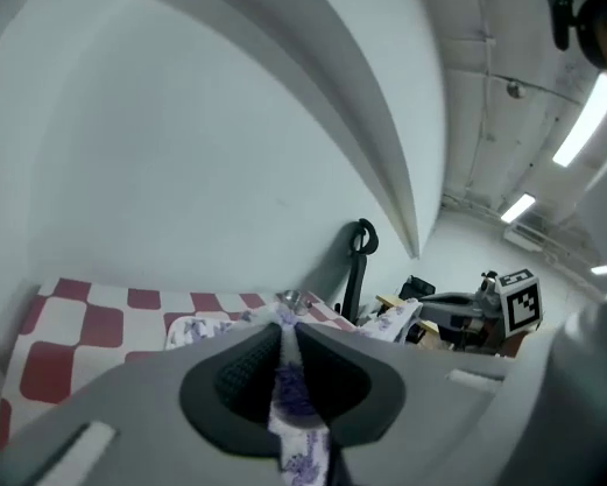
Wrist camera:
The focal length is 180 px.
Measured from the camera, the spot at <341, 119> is 0.56 meters away.
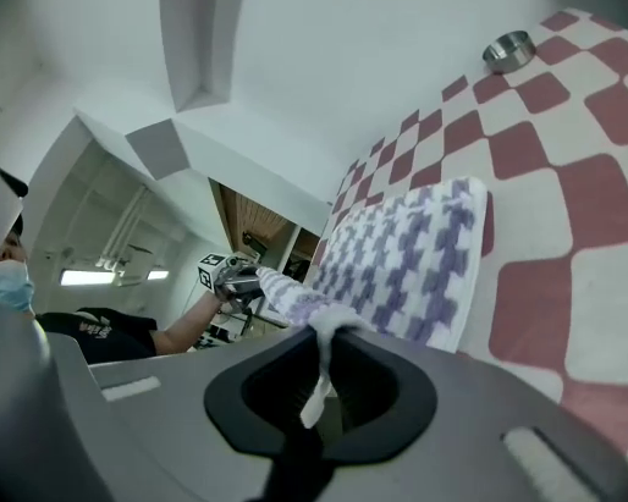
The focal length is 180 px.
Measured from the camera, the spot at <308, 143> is 0.68 meters away.
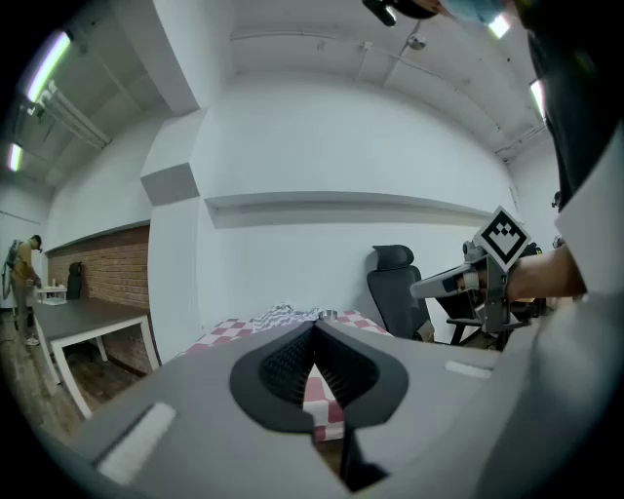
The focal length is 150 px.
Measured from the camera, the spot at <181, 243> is 0.67 meters away.
